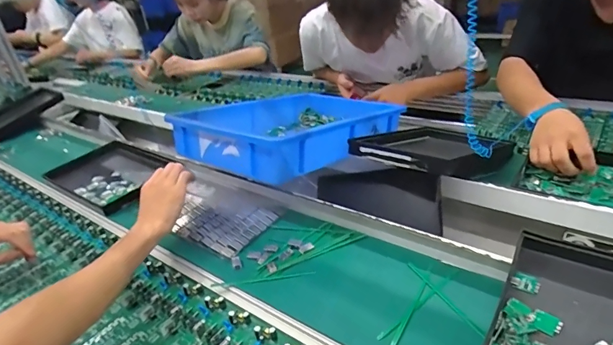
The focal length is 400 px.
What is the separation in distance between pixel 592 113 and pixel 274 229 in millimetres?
790

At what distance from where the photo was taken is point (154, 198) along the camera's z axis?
0.632m

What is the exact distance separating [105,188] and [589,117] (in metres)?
1.108

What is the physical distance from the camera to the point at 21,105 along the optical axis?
1397 mm

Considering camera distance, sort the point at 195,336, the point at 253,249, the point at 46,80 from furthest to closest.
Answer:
the point at 46,80, the point at 253,249, the point at 195,336

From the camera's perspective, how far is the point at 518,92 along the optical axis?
90.2 centimetres

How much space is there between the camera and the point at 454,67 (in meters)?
1.110

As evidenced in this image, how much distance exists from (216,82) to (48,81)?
103.8 centimetres

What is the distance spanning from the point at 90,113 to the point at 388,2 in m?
1.216

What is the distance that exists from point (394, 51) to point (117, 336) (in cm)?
94.5

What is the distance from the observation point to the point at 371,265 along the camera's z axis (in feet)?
1.877

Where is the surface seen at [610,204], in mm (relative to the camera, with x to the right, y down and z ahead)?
(454, 48, 596)

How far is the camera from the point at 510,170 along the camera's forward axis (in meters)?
0.761

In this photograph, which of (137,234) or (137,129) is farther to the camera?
(137,129)

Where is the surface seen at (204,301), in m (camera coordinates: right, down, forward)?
(-0.142, 0.180, 0.556)

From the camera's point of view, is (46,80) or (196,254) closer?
(196,254)

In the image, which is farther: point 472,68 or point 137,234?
point 472,68

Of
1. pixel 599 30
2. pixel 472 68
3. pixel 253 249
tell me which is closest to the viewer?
pixel 253 249

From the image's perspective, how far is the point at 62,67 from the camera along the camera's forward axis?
229.7 centimetres

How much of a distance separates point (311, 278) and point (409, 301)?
138 millimetres

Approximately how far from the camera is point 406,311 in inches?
19.79

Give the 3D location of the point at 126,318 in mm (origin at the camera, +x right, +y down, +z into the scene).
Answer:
(-252, 205, 561)

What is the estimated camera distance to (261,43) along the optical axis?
4.969 feet
